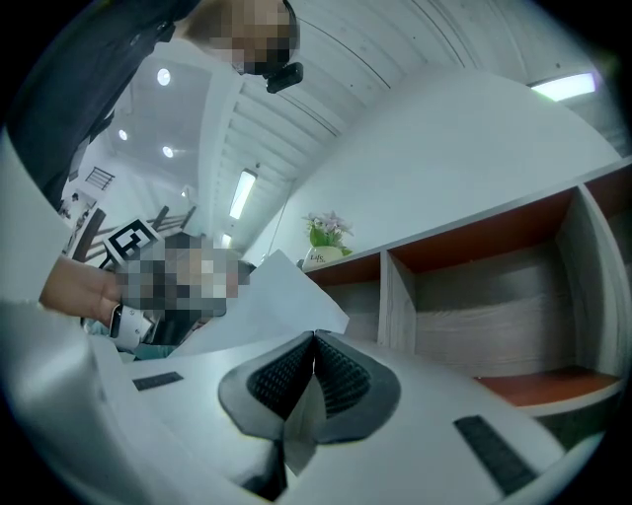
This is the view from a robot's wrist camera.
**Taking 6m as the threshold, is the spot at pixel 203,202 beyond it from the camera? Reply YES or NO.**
NO

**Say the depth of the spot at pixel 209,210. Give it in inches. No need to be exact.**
106in

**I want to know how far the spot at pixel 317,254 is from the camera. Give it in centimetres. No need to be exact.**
43cm

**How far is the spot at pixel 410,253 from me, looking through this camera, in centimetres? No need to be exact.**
23cm

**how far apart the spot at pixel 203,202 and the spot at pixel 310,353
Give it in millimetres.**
3483mm

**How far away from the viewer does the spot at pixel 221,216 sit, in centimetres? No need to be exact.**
292cm

